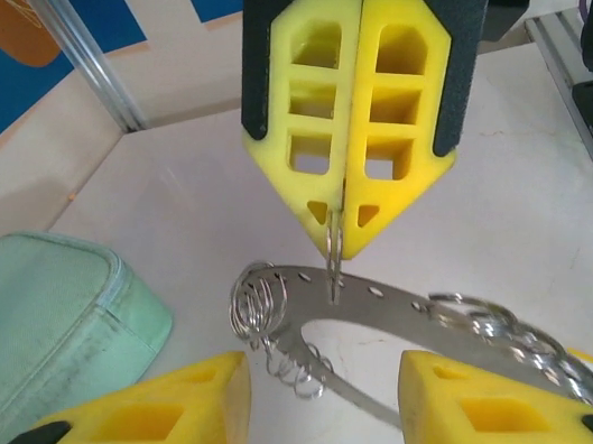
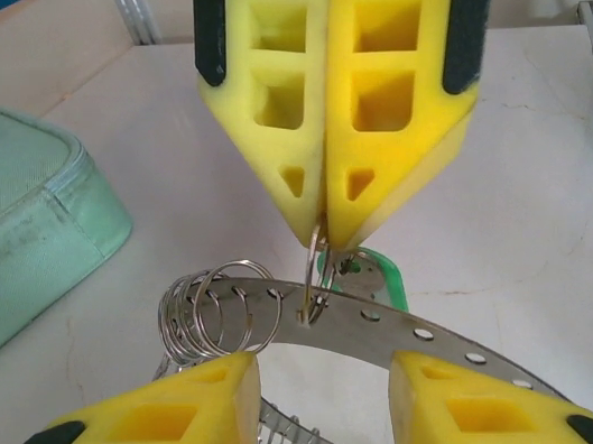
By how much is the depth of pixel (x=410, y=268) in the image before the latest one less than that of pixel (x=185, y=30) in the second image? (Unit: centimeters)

42.5 cm.

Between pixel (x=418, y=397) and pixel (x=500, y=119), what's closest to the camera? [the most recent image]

Pixel (x=418, y=397).

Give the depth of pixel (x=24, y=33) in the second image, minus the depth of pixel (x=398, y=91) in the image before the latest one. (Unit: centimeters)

54.7 cm.

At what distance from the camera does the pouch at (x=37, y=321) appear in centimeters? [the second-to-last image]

Approx. 36.7 cm.

